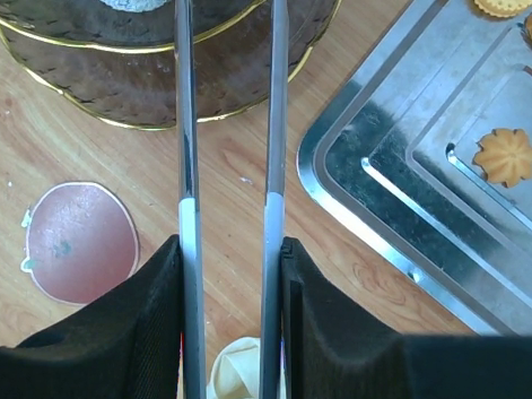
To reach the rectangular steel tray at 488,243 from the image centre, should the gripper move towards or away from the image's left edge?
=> Away from.
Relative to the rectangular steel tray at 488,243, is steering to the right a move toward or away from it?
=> Toward.
